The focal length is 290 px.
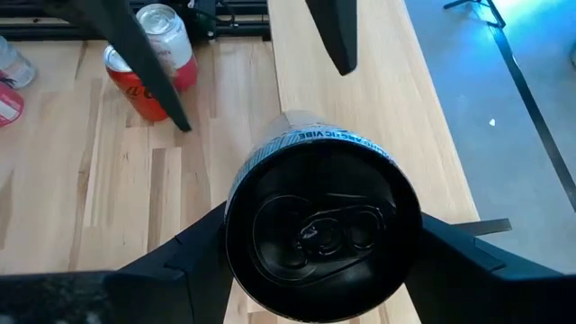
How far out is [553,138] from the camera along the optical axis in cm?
158.6

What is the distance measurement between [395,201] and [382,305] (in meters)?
0.38

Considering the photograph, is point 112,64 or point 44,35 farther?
point 44,35

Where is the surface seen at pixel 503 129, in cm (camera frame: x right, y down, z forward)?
(114.3, -17.8, 157.3)

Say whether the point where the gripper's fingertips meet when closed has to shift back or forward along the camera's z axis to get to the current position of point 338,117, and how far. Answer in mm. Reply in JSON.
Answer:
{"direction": "forward", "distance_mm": 226}

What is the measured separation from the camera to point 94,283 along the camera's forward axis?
0.113 feet

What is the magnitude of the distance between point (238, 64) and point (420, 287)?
0.51m

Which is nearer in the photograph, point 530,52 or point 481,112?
point 481,112

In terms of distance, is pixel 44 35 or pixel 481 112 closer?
pixel 44 35

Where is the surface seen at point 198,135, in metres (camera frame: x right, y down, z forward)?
(-0.153, -0.043, 0.470)

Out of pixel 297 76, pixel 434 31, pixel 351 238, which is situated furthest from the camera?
pixel 434 31

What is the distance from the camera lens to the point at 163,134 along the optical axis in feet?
1.53

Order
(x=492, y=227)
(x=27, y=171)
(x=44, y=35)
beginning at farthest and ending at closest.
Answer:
(x=44, y=35) → (x=27, y=171) → (x=492, y=227)

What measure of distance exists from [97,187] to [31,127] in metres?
0.15

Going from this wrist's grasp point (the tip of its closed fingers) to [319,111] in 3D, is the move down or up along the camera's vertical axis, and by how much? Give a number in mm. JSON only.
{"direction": "up", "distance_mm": 77}

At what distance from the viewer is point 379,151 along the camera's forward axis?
0.251 feet

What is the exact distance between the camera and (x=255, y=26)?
21.55 inches

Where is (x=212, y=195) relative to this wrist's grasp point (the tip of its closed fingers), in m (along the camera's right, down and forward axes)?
(-0.132, 0.032, 0.328)

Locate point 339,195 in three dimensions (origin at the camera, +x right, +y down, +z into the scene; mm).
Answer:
(12, 9, 78)

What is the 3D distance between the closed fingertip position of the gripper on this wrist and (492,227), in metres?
0.25

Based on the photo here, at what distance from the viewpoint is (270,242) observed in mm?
80

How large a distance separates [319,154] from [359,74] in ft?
1.02

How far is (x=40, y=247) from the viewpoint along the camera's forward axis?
0.39 m

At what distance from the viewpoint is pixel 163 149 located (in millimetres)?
456

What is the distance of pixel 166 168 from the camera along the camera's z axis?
445 millimetres

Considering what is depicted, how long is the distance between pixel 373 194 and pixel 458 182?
289mm

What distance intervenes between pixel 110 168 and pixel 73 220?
0.281 ft
